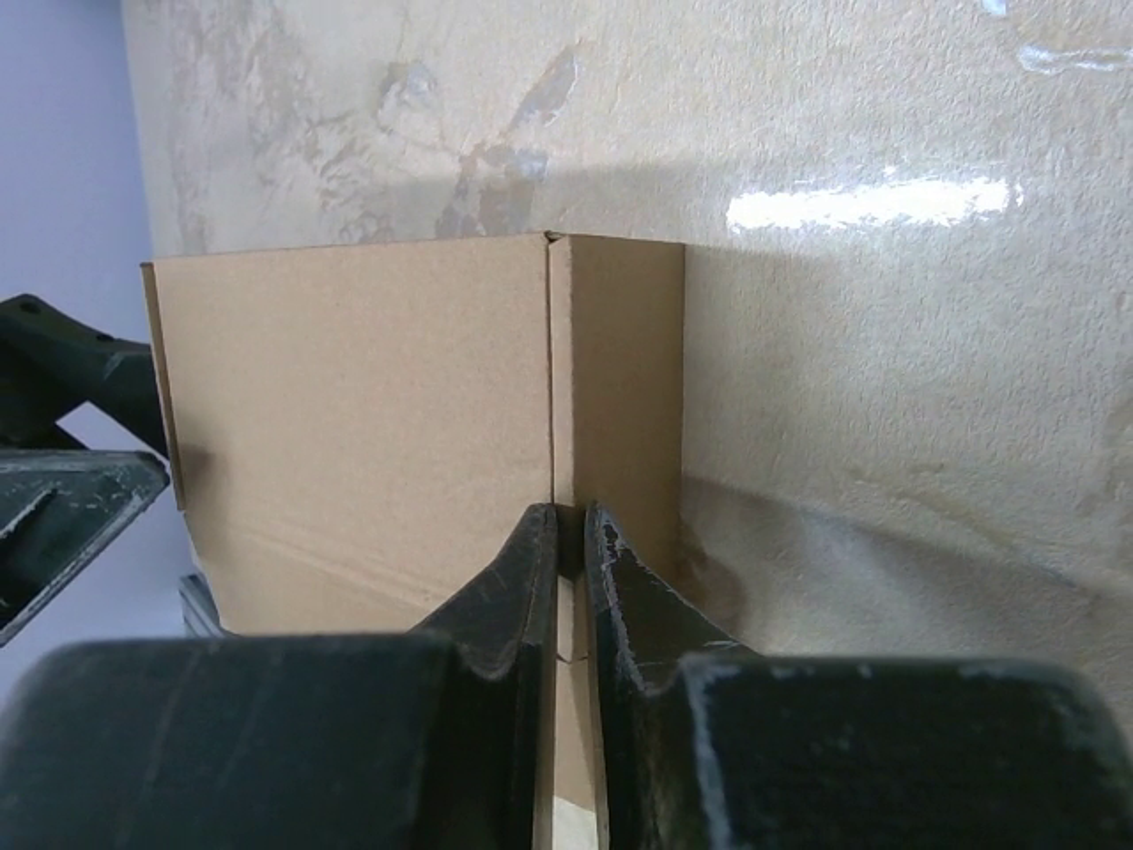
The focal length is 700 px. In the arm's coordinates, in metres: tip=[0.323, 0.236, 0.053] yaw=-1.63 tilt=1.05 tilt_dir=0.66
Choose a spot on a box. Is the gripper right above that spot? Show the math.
Box: at (372, 402)
Where the gripper would land: (708, 486)
Offset right in the image ≈ -0.057 m
Offset up in the image ≈ 0.021 m
Image right, in the arm's axes = (cos(yaw), sin(yaw)) = (cos(-1.63), sin(-1.63)) = (-0.059, -0.998)
Image up, in the arm's axes = (-sin(yaw), cos(yaw)) = (0.998, -0.059)
Move = offset right × image right + offset up × image up = -0.057 × (-0.059, -0.998) + 0.021 × (0.998, -0.059) = (0.024, 0.056) m
New position = tip + move = (0.323, 0.236) + (0.024, 0.056) = (0.347, 0.292) m
Distance to move = √(0.024² + 0.056²) = 0.061 m
Lined up (within 0.02 m)? 0.061 ≥ 0.02, so no
